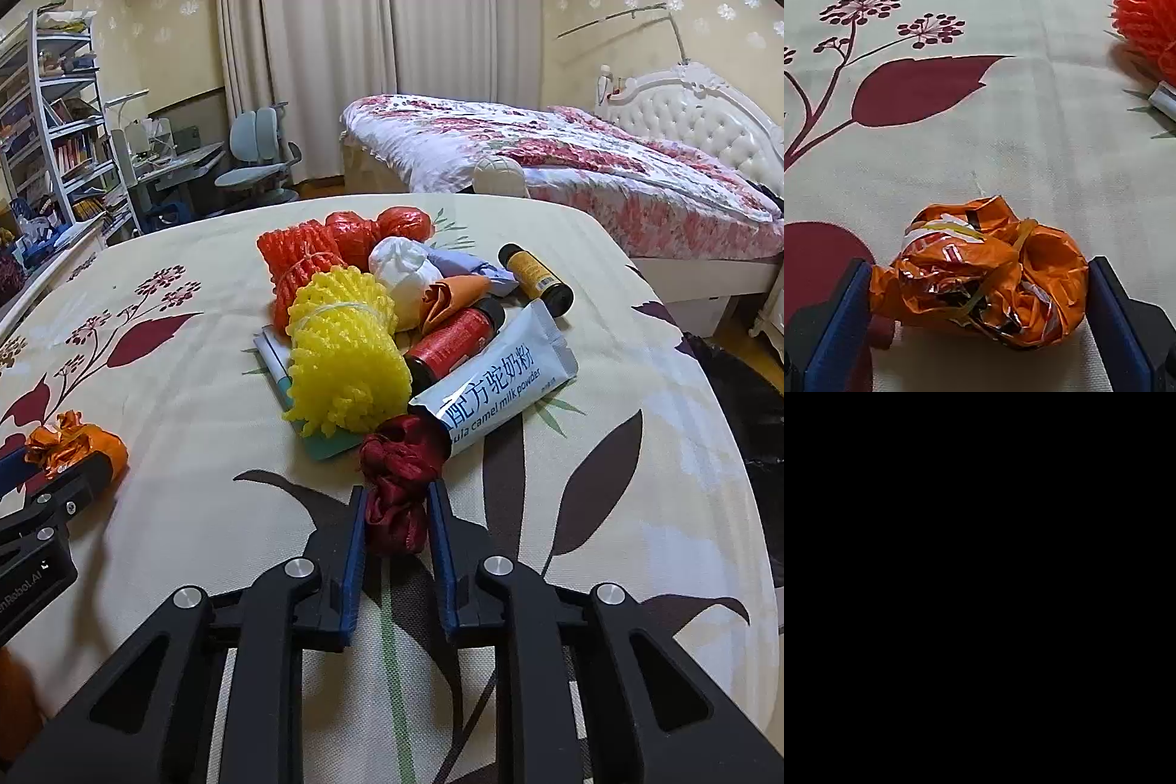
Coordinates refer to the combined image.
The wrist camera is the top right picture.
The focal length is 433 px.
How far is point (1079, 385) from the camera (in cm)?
11.1
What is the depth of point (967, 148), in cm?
17.9
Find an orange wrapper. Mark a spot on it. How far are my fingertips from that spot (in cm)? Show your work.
Where the fingertips would meet: pixel (980, 272), depth ≈ 13.1 cm
Orange wrapper: pixel (990, 275), depth ≈ 9.9 cm
Forward = object depth - fingertip depth = 9.9 - 13.1 = -3.2 cm
Right of the fingertips ≈ 0.3 cm
Down from the fingertips ≈ -0.8 cm
Total distance = sqrt(forward^2 + right^2 + down^2) = sqrt((-3.2)^2 + 0.3^2 + (-0.8)^2) = 3.3 cm
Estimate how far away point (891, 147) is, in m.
0.18
